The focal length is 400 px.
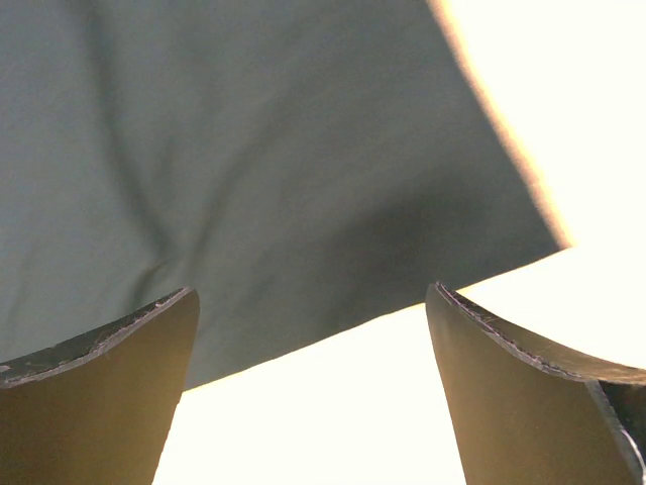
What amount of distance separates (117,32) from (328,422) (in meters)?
0.239

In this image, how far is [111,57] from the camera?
8.27 inches

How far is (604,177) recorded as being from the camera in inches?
6.71

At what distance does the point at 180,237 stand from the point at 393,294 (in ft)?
0.394

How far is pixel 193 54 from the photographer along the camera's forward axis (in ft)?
0.656

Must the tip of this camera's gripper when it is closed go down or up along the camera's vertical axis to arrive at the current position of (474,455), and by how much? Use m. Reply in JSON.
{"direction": "down", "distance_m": 0.036}

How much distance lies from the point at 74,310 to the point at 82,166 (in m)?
0.091

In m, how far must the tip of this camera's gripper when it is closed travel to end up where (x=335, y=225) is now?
0.060

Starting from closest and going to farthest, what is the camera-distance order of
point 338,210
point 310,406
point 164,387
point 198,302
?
point 164,387, point 198,302, point 338,210, point 310,406

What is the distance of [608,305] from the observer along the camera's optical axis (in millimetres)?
180

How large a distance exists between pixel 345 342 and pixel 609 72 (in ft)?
0.557

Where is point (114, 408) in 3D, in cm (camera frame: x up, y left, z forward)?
(-3.8, 4.9, 9.2)

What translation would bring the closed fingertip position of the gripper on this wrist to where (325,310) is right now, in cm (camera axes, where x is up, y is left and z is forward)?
(-1.5, -0.5, 6.2)

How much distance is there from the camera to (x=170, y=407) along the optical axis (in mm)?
122

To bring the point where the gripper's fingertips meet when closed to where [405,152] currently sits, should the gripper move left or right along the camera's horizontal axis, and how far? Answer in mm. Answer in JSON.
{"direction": "right", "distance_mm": 43}

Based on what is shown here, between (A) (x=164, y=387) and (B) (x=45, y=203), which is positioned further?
(B) (x=45, y=203)

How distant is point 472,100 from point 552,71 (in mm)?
33

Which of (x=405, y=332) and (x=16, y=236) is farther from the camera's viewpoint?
(x=16, y=236)

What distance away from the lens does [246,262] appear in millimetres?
216

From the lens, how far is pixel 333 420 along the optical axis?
0.223 meters

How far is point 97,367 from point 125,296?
0.168 m

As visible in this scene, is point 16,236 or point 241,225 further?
point 16,236

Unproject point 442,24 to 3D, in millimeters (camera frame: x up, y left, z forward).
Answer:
(96, -51, 173)

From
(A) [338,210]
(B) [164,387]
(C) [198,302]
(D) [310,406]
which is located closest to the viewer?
(B) [164,387]

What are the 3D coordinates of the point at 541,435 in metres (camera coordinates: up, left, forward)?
(-0.034, -0.039, 0.071)

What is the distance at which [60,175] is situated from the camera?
231 mm

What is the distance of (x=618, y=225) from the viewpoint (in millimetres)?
173
